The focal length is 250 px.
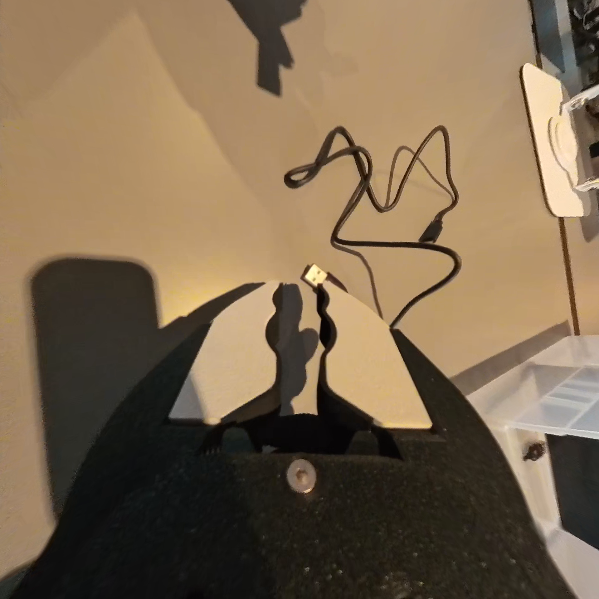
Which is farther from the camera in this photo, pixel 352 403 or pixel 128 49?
pixel 128 49

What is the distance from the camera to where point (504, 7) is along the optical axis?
358 mm

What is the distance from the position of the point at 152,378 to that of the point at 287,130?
7.12 inches

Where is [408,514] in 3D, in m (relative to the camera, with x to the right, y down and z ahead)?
(0.020, 0.039, 0.045)

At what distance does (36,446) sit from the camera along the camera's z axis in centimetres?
10.7

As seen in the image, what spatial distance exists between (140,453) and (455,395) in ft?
0.270

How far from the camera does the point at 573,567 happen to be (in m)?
0.255

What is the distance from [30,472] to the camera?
0.346 feet

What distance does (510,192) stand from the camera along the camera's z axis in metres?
0.316

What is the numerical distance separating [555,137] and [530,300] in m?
0.266

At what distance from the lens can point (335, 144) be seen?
0.198m

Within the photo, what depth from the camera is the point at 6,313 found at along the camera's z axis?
0.107 metres

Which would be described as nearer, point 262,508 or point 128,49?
point 262,508

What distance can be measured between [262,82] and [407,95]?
153 mm

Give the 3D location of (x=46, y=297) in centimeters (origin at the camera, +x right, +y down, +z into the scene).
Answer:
(-11.4, -0.1, 11.3)

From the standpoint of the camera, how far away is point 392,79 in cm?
23.5

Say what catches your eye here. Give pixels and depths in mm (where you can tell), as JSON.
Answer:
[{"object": "cable", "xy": [370, 195]}, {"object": "USB-A plug", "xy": [316, 275], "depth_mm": 174}, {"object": "white flat holder", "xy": [544, 139], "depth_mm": 368}]

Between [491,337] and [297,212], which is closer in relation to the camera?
[297,212]
